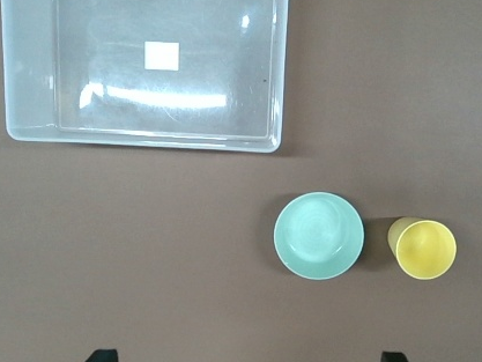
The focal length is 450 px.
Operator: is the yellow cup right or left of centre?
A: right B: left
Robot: A
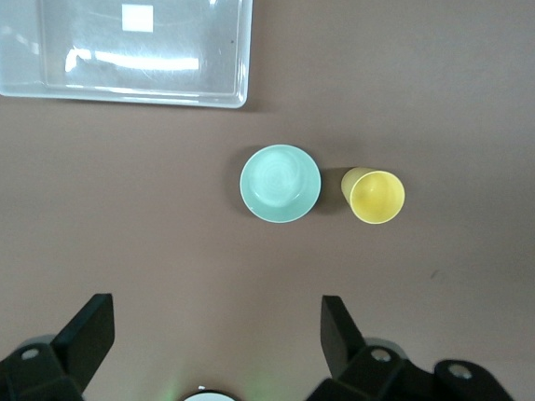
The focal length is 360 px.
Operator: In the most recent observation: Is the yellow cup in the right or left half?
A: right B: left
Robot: A
